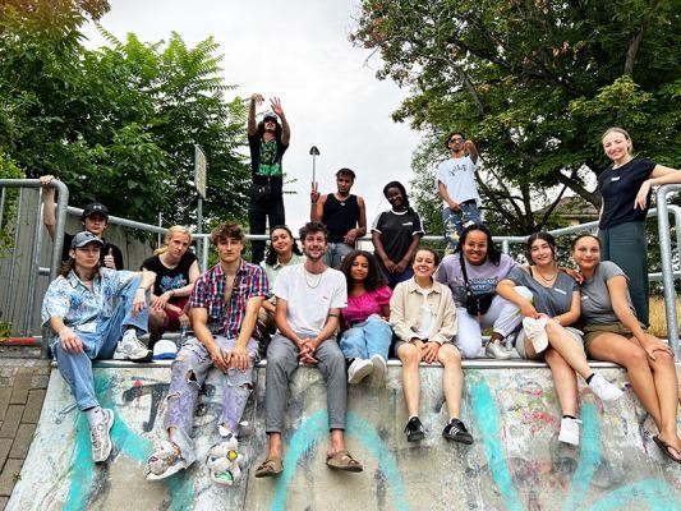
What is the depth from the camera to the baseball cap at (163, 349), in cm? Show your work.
Edge pixels: (153, 349), (178, 349)
Physical size parallel to the image plane: about 19.7 cm
Apparent size = 178 - 153 = 25 px
Focal length: about 530 px
Depth = focal length * physical size / apparent size = 530 * 19.7 / 25 = 417.6 cm
